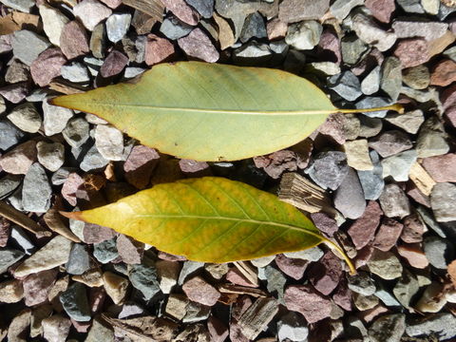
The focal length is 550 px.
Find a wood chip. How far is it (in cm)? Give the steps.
Position in the image: (304, 194)
Edge pixels: (280, 181), (334, 211)
Apparent size = √((334 - 280)² + (211 - 181)²) = 62 px
Actual size ≈ 2.3 cm
Depth = focal length · actual size / apparent size = 550 · 2.3 / 62 = 20.4 cm
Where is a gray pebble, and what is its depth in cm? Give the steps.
Position in the image: (350, 197)
Edge pixels: (350, 167), (351, 218)
Apparent size = √((351 - 350)² + (218 - 167)²) = 51 px
Actual size ≈ 1.9 cm
Depth = focal length · actual size / apparent size = 550 · 1.9 / 51 = 20.5 cm
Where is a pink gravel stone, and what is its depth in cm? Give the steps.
Position in the image: (366, 225)
Edge pixels: (355, 246), (377, 203)
Apparent size = √((377 - 355)² + (246 - 203)²) = 48 px
Actual size ≈ 1.8 cm
Depth = focal length · actual size / apparent size = 550 · 1.8 / 48 = 20.6 cm
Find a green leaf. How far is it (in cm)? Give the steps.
Position in the image: (211, 110)
Edge pixels: (51, 102), (396, 107)
Apparent size = √((396 - 51)² + (107 - 102)²) = 345 px
Actual size ≈ 11.9 cm
Depth = focal length · actual size / apparent size = 550 · 11.9 / 345 = 19.0 cm
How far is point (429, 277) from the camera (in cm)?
21.2
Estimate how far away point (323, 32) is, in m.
0.21
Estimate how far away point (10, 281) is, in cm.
21.3
